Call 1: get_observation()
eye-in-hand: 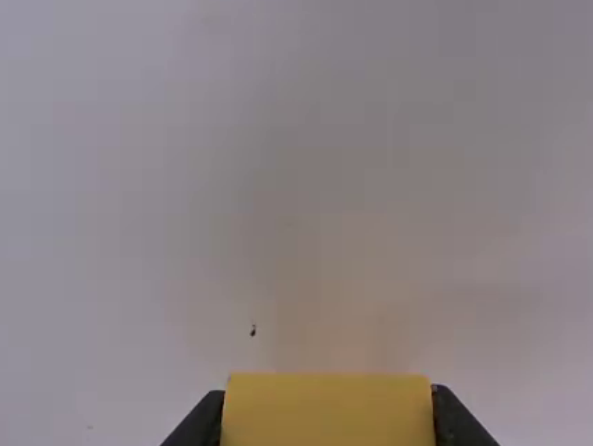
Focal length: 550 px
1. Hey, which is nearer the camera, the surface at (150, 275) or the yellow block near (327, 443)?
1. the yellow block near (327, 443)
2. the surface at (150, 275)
1.
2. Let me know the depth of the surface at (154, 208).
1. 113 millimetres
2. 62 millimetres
1.
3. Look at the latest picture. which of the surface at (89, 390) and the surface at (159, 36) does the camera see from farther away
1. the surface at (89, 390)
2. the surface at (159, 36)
1.
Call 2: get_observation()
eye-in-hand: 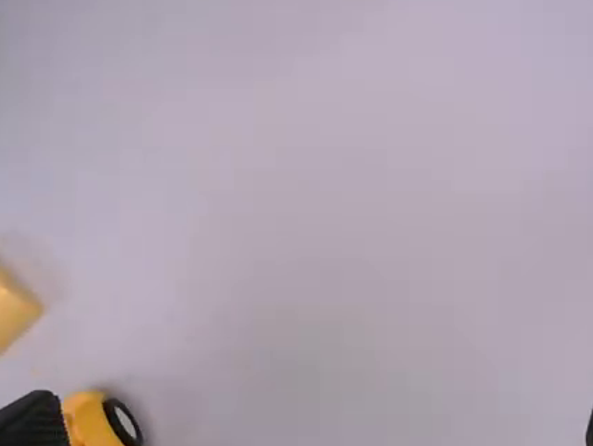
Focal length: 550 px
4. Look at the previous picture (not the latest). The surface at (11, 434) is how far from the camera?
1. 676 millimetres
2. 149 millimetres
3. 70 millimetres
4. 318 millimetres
2.
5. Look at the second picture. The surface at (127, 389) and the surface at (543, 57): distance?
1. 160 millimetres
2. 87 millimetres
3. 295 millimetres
3.
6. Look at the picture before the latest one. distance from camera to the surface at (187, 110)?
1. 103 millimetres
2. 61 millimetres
1.
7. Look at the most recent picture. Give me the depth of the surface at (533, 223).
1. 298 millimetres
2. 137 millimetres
1.
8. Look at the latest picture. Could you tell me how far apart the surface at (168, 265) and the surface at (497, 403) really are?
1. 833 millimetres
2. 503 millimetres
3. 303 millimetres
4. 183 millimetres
4.
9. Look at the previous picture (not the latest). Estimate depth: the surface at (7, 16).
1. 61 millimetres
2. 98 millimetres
2.
